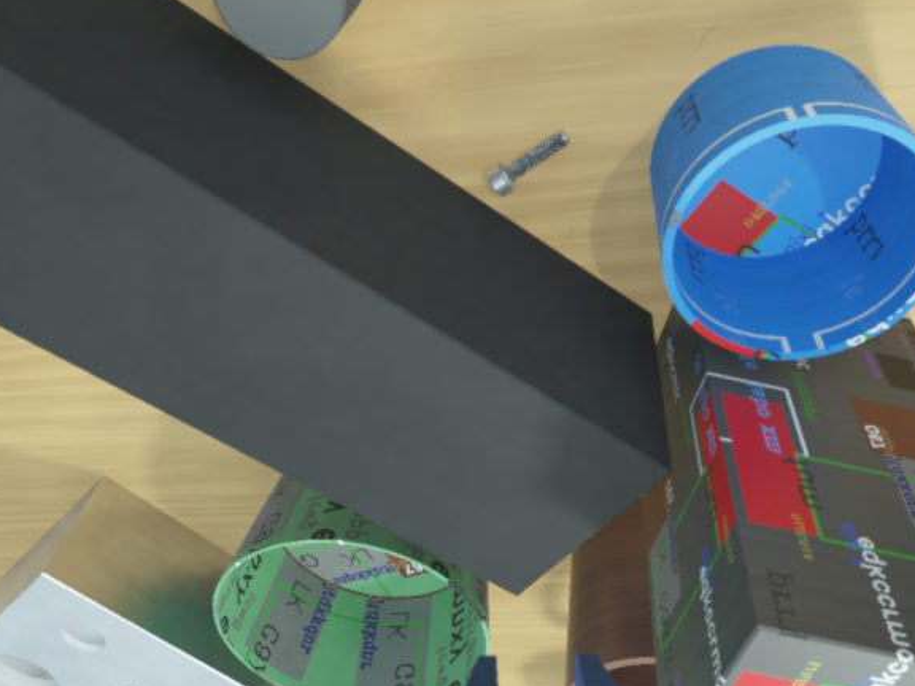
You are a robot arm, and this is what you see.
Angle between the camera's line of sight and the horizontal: 54°
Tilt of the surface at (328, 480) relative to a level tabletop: 0°
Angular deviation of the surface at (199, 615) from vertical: 0°
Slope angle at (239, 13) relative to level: 0°
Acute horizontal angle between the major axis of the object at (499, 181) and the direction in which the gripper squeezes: 38°
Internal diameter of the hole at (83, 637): 0.023m
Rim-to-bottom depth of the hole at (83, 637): 0.004m
